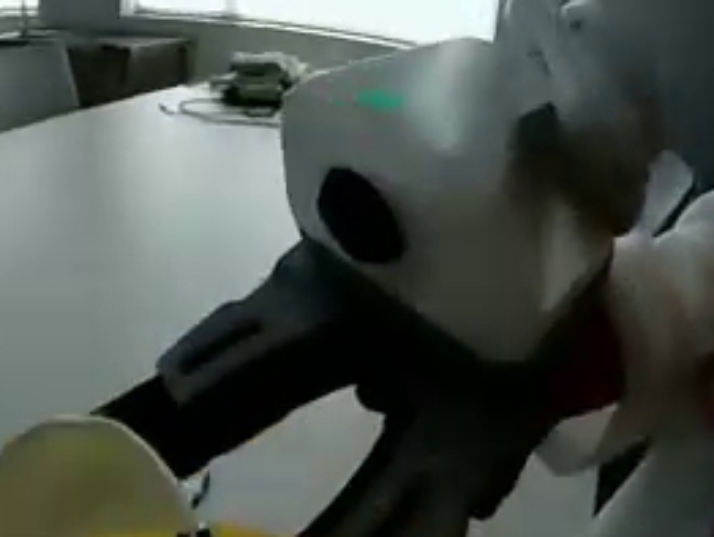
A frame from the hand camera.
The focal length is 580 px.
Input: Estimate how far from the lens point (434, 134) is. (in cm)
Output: 10.2 cm
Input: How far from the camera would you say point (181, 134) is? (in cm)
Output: 114.7 cm
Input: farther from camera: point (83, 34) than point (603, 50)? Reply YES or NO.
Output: YES
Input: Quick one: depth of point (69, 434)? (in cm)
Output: 12.6 cm
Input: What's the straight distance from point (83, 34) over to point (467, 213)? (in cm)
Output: 298.6 cm
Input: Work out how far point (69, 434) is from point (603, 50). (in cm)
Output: 14.7 cm
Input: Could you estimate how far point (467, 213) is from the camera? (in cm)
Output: 10.3 cm
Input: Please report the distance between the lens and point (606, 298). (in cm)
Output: 15.8 cm
